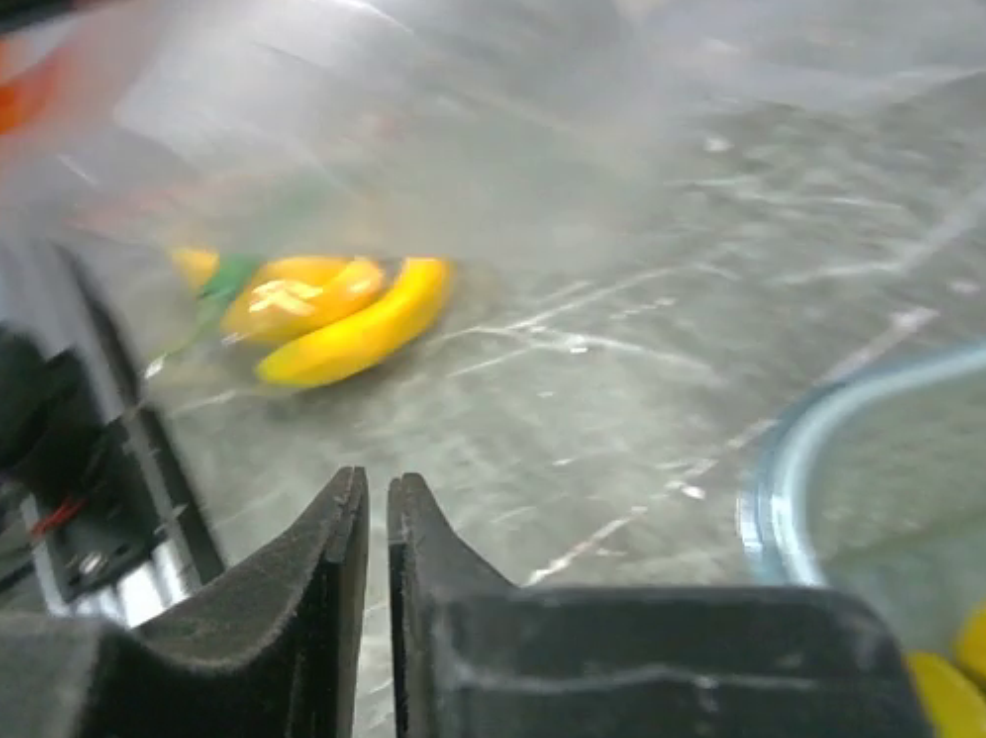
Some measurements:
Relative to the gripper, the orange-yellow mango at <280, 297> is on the left.
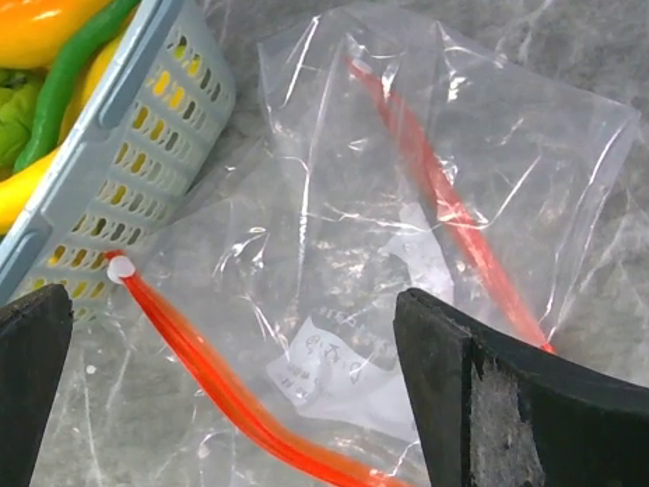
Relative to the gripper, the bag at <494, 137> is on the right.
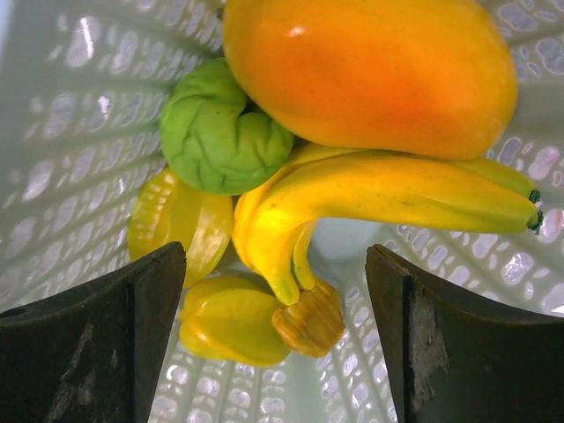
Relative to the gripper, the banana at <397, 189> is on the right.
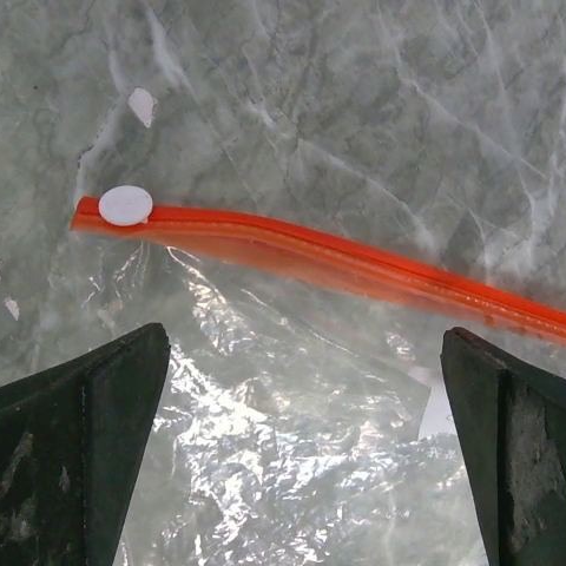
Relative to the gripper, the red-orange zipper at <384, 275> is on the right.
